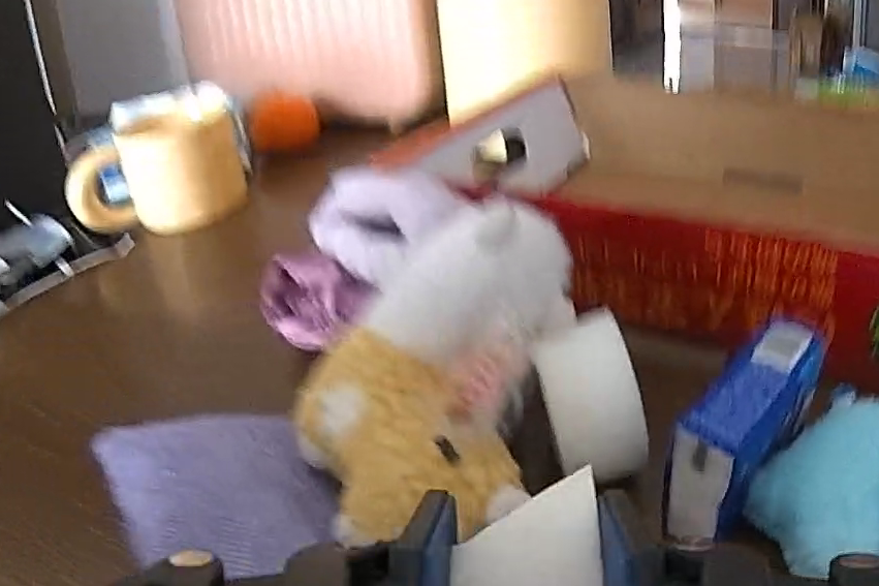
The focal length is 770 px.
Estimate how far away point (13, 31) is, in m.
0.52
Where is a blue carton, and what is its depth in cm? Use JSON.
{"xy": [742, 431], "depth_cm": 23.0}
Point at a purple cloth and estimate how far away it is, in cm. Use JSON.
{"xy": [205, 493], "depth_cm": 23.9}
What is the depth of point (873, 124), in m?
0.47
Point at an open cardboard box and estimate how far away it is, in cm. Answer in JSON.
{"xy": [731, 255], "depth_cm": 32.2}
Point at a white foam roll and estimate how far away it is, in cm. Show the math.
Location: (597, 400)
Edges: (547, 411), (640, 387)
Apparent size = √((640 - 547)² + (411 - 387)²) = 96 px
Actual size ≈ 3.3 cm
Depth = focal length · actual size / apparent size = 770 · 3.3 / 96 = 26.5 cm
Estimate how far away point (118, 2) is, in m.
3.49
